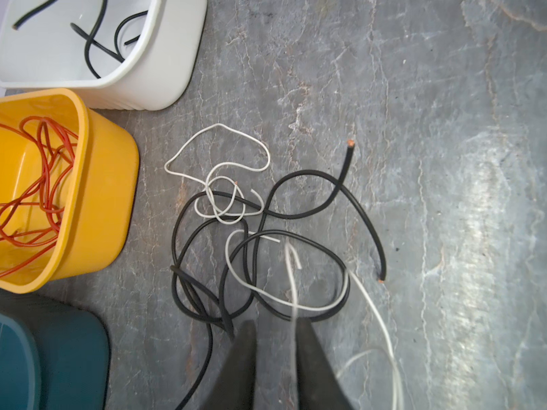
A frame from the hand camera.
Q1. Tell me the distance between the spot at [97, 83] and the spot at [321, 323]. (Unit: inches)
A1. 9.6 in

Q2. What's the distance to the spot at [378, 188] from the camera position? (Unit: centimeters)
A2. 16.4 cm

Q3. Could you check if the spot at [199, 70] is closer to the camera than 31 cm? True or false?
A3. true

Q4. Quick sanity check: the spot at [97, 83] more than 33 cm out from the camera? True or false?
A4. false

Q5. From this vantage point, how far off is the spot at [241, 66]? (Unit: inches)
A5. 8.5 in

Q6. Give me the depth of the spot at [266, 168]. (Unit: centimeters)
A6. 19.4 cm

